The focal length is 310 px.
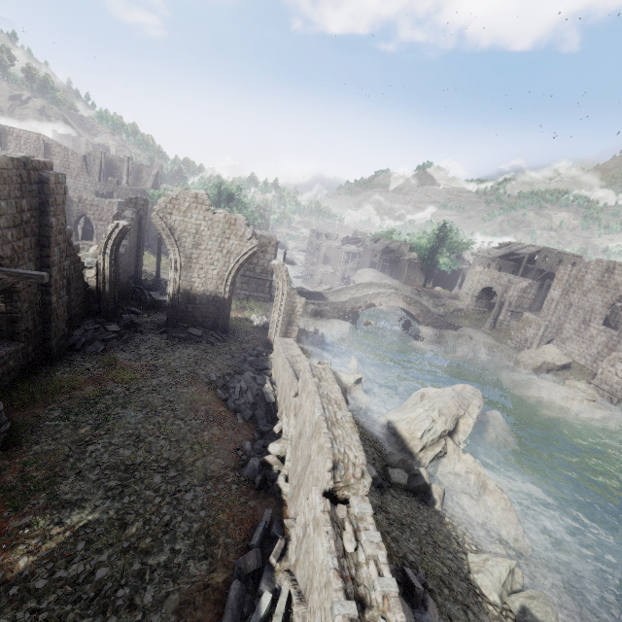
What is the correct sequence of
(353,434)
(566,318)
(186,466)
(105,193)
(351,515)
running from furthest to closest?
1. (105,193)
2. (566,318)
3. (186,466)
4. (353,434)
5. (351,515)

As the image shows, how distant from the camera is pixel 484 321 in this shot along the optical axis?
3972 cm

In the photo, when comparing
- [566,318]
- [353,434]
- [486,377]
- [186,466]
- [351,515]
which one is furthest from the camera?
[566,318]

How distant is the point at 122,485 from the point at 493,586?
31.5 feet

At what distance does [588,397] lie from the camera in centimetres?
2344

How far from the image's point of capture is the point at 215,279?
1730 centimetres

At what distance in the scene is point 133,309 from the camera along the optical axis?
18953 mm

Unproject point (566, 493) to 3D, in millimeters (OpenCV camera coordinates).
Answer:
(12696, 9068, 15477)

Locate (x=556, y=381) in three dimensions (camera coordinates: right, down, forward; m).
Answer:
(21.28, 6.11, 26.97)

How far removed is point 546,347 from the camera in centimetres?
2886

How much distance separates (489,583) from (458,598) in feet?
5.18

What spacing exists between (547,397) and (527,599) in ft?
67.7

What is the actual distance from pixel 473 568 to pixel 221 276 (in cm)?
1570

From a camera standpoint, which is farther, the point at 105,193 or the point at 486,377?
the point at 105,193

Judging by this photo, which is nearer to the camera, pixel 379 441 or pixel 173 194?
pixel 379 441

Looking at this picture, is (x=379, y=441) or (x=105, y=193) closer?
(x=379, y=441)

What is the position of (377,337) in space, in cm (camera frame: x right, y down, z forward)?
(720, 289, 3366)

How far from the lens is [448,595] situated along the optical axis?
6.96 metres

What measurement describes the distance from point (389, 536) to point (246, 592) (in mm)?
4006

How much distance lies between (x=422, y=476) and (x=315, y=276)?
63018 millimetres

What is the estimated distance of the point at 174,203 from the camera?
15555 millimetres

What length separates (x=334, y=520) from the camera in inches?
186

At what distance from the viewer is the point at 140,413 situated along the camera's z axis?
1013cm
